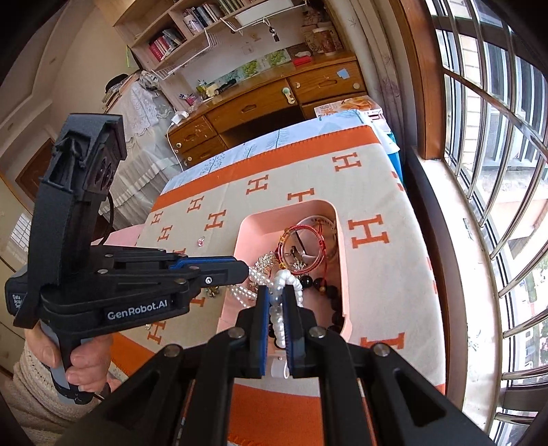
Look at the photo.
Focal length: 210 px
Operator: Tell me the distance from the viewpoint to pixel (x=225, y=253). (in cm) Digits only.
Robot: 33.3
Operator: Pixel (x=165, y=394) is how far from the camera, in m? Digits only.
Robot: 0.043
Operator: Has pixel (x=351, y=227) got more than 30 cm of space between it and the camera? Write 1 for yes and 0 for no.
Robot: 0
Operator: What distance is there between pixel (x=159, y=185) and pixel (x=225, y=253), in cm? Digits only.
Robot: 134.8
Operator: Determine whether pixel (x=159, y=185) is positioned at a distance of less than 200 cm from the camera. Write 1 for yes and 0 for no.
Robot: 1
